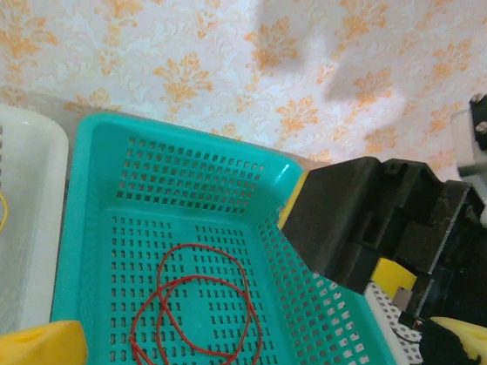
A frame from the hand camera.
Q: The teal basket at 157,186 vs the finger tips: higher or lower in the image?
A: Higher.
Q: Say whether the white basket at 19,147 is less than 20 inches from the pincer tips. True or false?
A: True
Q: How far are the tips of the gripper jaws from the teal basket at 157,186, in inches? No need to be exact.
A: Approximately 13 inches.
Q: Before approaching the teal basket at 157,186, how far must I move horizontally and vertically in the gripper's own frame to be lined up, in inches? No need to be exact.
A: Left 4 inches, then down 3 inches.
